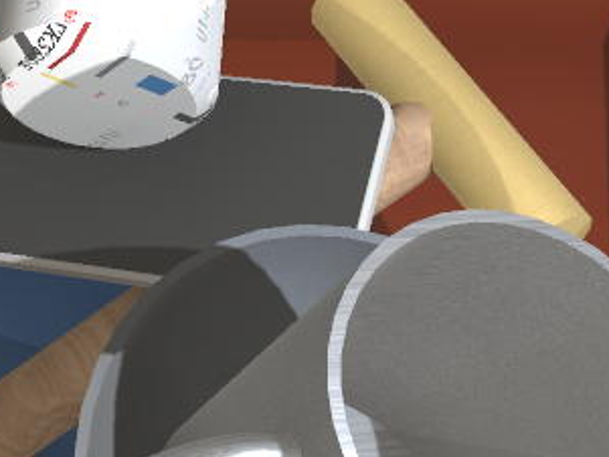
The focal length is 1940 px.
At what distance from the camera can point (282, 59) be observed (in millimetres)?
783

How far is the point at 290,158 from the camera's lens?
0.587m

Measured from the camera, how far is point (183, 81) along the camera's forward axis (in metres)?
0.556

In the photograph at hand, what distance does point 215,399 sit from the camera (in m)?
0.464

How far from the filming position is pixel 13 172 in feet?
1.986

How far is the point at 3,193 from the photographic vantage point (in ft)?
1.978

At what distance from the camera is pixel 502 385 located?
476 mm

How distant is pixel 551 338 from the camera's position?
1.492 feet
